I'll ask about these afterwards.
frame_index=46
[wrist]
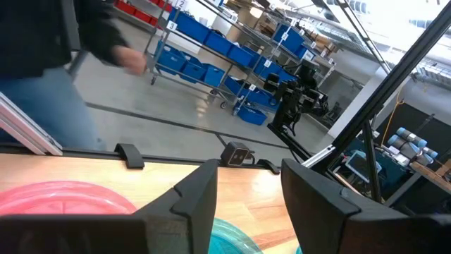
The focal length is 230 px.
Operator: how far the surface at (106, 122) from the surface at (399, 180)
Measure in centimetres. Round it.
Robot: 277 cm
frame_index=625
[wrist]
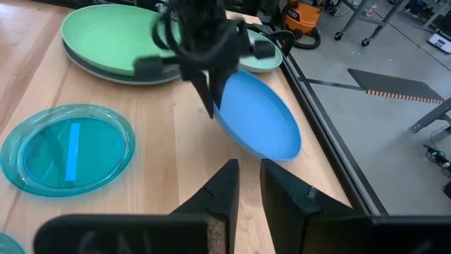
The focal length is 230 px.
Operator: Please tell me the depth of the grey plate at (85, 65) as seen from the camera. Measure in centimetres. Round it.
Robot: 40 cm
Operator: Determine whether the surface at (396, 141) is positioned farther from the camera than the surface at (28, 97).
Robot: Yep
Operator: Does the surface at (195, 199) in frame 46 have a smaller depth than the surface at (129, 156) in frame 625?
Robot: Yep
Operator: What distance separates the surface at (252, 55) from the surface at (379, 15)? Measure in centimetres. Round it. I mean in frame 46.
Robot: 194 cm
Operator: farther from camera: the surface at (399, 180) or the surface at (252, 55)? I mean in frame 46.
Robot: The surface at (252, 55)
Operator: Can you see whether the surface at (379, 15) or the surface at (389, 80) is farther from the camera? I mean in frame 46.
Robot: The surface at (379, 15)
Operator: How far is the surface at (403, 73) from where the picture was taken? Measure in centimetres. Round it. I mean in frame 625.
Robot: 326 cm
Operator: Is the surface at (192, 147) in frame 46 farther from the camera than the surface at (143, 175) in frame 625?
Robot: Yep
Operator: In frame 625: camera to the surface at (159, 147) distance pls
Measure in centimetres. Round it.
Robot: 36 cm
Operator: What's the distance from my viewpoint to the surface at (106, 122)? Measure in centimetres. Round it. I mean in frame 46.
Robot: 151 cm
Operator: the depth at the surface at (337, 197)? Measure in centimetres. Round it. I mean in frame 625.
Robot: 40 cm
